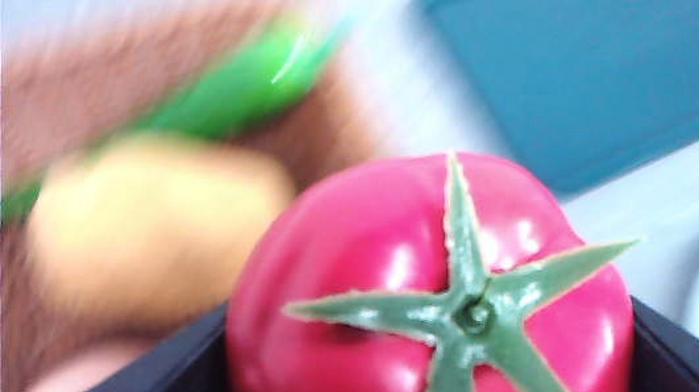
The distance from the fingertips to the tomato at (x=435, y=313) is 1 in.
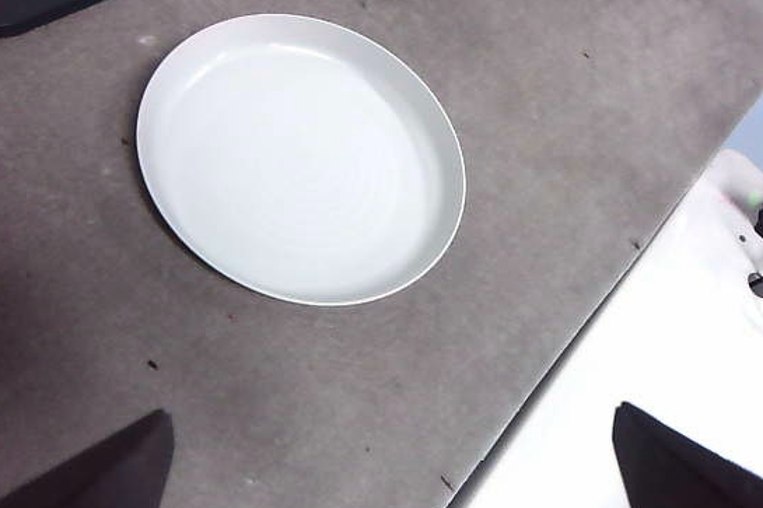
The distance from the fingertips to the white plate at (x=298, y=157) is 11 in.
